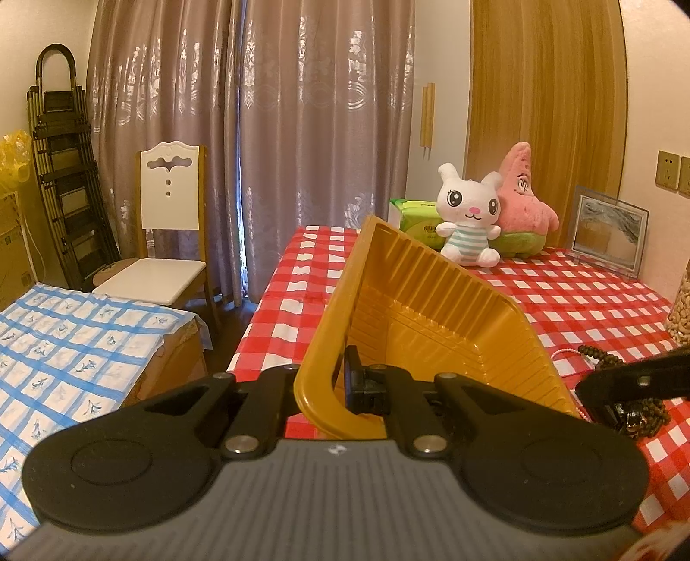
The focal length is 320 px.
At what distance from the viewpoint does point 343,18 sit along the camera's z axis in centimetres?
118.8

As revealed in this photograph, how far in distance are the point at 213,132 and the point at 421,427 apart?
165.0 cm

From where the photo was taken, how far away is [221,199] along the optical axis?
60.73 inches

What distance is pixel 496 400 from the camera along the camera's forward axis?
7.7 centimetres

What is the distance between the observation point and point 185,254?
166.8 centimetres

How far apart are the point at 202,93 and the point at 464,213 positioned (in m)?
1.459

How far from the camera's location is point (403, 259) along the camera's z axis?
0.342 m

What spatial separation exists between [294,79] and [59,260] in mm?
1585

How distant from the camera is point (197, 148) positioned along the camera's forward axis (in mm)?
1227

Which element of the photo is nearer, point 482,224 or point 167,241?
point 482,224

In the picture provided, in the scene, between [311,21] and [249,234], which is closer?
[311,21]

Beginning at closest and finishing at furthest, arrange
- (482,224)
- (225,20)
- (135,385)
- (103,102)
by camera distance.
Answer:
(482,224) → (135,385) → (225,20) → (103,102)

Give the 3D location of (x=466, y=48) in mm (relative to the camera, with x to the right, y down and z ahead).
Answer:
(300, -519, 568)

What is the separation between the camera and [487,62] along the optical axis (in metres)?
0.550

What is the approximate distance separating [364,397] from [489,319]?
30.5 centimetres

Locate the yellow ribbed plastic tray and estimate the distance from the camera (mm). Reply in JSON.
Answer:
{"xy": [431, 311], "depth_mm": 356}

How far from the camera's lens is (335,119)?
142.8 cm

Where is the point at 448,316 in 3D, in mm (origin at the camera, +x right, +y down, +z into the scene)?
(130, 49, 355)
